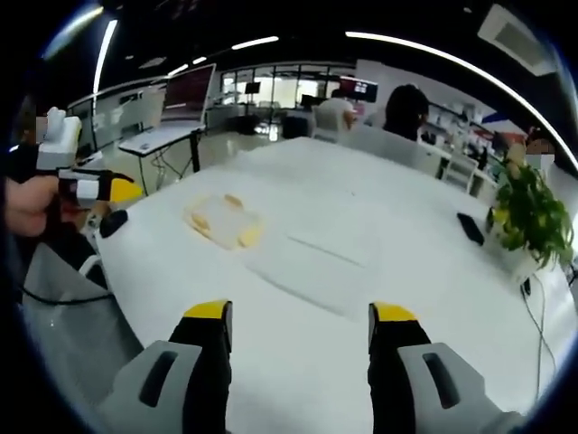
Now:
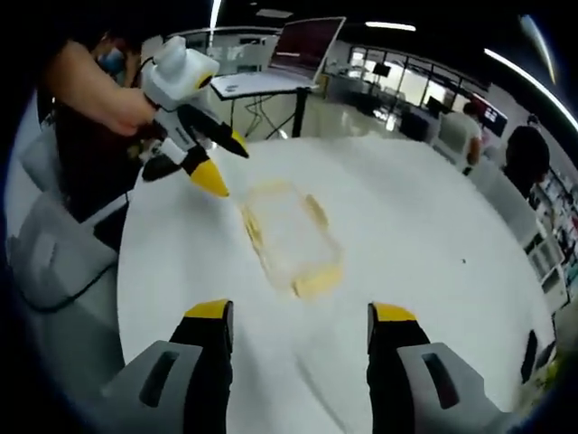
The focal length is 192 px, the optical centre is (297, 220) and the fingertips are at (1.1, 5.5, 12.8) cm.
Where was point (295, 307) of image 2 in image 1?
[244, 253]
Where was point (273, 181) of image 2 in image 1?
[198, 199]
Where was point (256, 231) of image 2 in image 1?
[202, 223]
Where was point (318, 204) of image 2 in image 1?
[233, 195]
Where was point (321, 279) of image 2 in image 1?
[252, 234]
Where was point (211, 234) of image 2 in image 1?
[173, 239]
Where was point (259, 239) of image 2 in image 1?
[206, 227]
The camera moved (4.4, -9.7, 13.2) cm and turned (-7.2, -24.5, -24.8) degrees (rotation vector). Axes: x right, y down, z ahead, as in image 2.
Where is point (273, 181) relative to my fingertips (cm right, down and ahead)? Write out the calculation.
Same point in image 1: (198, 199)
Lens distortion: too large to triangulate
Depth by eye ≈ 35.1 cm
Right of the camera = (x - centre x) * depth / focal length = (273 - 297) * 35.1 / 192 = -4.4 cm
Down from the camera = (y - centre y) * depth / focal length = (181 - 220) * 35.1 / 192 = -7.1 cm
From the fingertips = (right, down, depth) - fingertips = (-4.4, -7.1, 35.1) - (1.1, 5.5, 12.8) = (-5.5, -12.6, 22.3) cm
If I closed now, would that point be between the fingertips? no
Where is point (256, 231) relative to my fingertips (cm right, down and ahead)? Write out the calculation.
Same point in image 1: (202, 223)
Lens distortion: too large to triangulate
Depth by eye ≈ 23.5 cm
Right of the camera = (x - centre x) * depth / focal length = (256 - 297) * 23.5 / 192 = -5.0 cm
Down from the camera = (y - centre y) * depth / focal length = (231 - 220) * 23.5 / 192 = 1.3 cm
From the fingertips = (right, down, depth) - fingertips = (-5.0, 1.3, 23.5) - (1.1, 5.5, 12.8) = (-6.1, -4.2, 10.7) cm
If I closed now, would that point be between the fingertips? no
